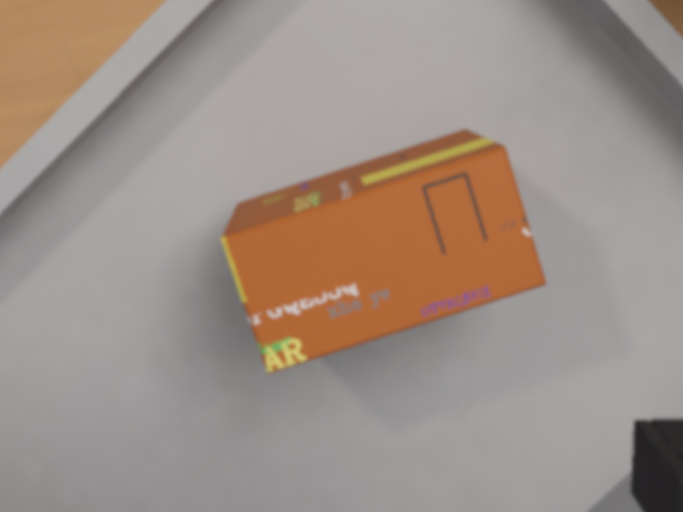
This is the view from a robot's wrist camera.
The box at x=381, y=247 lies at roughly 22.8 cm from the camera.
The Euclidean distance from the tray at x=414, y=439 to point x=315, y=7 measures 12.1 cm.
From point x=400, y=401 to the box at x=381, y=247 it is 8.0 cm.
The photo places the tray at x=414, y=439 at a depth of 29.7 cm.
The estimated depth of point x=665, y=161 from the camera is 28.5 cm.
The real-world distance between point x=280, y=68 and point x=334, y=506 is approximately 12.2 cm.
